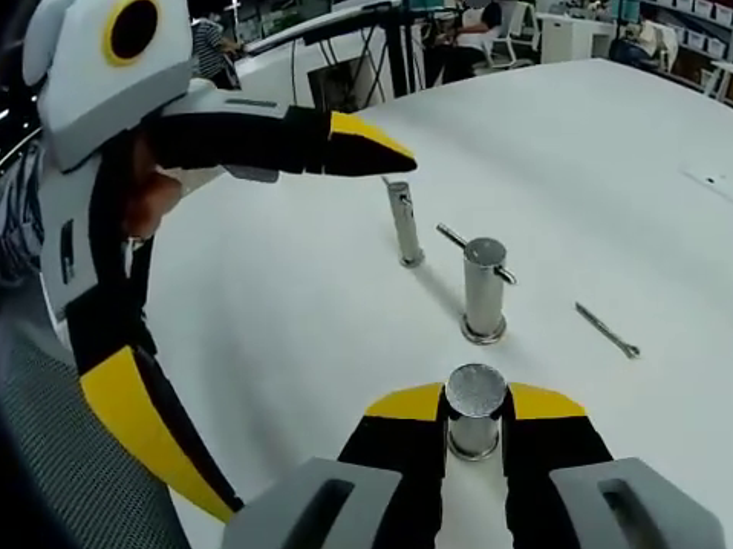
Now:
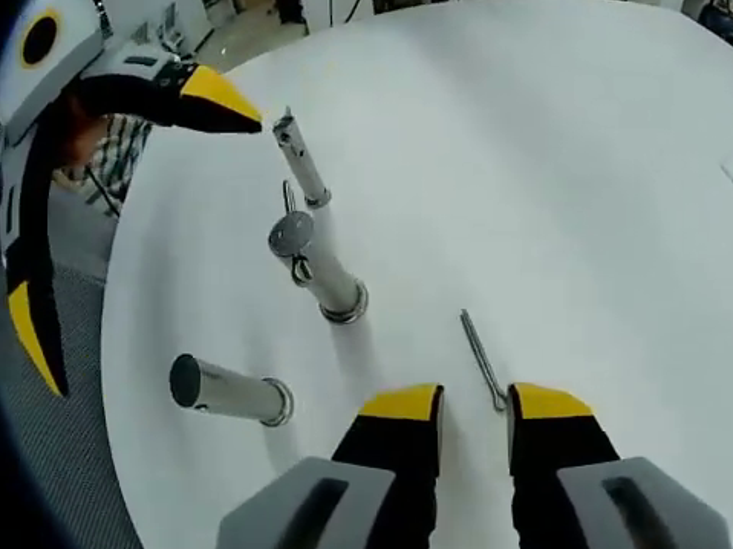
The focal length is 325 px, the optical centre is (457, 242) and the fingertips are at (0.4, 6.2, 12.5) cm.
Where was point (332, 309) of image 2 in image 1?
[483, 333]
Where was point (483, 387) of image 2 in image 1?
[617, 349]
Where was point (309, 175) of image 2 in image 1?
[411, 236]
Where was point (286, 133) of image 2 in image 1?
[404, 195]
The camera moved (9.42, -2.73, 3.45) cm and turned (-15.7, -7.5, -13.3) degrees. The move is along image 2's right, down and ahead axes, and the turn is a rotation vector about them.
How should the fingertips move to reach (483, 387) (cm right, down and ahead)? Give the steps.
In image 1: (617, 349)
Lens distortion: too large to triangulate
Depth: about 14.0 cm
Right of the camera: about 1.2 cm
Down from the camera: about 6.8 cm
Offset = (right, down, depth) - fingertips = (1.2, 6.8, 14.0) - (0.4, 6.2, 12.5) = (0.8, 0.6, 1.5) cm
Would closing now pinch that exact spot? maybe
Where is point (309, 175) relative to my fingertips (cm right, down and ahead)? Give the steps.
In image 1: (411, 236)
Lens distortion: too large to triangulate
Depth: about 16.9 cm
Right of the camera: about -8.4 cm
Down from the camera: about -3.9 cm
Offset = (right, down, depth) - fingertips = (-8.4, -3.9, 16.9) - (0.4, 6.2, 12.5) = (-8.8, -10.1, 4.4) cm
Would closing now pinch that exact spot? no
